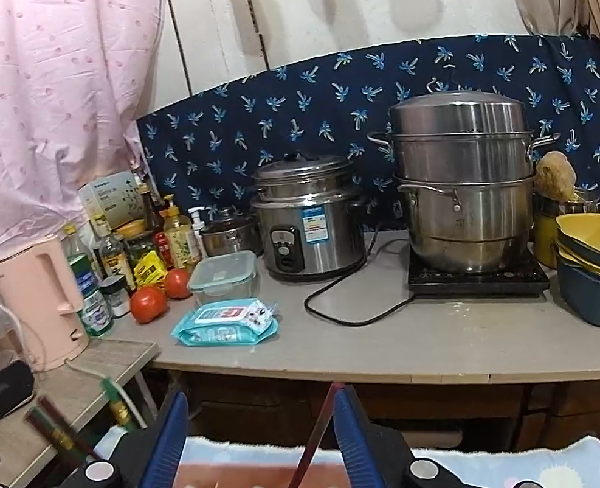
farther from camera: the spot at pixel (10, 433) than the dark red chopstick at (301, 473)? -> yep
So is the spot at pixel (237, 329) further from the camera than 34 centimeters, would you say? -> yep
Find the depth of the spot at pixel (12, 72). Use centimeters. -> 71.3 centimeters
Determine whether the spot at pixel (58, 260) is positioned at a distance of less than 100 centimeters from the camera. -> yep
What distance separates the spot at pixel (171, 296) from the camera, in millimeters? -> 878 millimeters
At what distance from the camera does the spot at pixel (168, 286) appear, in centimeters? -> 87.4 centimeters
